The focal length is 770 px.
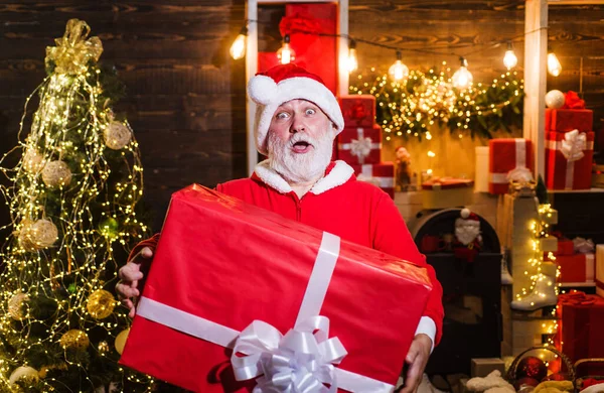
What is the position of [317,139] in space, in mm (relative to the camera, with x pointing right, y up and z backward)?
(45, 163, -2207)

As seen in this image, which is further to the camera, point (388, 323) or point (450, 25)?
point (450, 25)

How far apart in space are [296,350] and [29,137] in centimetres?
232

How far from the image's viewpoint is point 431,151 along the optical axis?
4.59 meters

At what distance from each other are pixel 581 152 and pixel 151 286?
3.34m

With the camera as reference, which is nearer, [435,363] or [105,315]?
[105,315]

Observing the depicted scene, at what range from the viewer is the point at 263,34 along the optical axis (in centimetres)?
448

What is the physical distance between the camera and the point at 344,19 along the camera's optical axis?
4.31 metres

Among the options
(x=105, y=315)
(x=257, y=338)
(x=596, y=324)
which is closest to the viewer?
(x=257, y=338)

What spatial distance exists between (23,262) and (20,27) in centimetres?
167

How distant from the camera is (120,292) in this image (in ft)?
6.32

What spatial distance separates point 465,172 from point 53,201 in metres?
2.40

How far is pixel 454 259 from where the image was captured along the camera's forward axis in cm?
418

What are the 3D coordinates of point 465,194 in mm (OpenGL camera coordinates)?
(934, 9, -4398)

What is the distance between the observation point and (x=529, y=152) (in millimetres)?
4410

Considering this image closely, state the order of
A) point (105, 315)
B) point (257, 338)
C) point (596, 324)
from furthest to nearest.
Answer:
point (596, 324) → point (105, 315) → point (257, 338)

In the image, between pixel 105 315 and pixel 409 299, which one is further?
pixel 105 315

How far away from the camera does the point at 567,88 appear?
4.69m

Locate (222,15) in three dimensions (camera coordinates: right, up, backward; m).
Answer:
(-0.47, 1.07, -4.55)

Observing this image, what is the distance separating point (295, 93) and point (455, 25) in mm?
2555

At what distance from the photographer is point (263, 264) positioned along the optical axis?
1.68 metres

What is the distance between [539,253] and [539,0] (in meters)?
1.41

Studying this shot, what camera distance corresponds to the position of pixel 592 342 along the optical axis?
163 inches
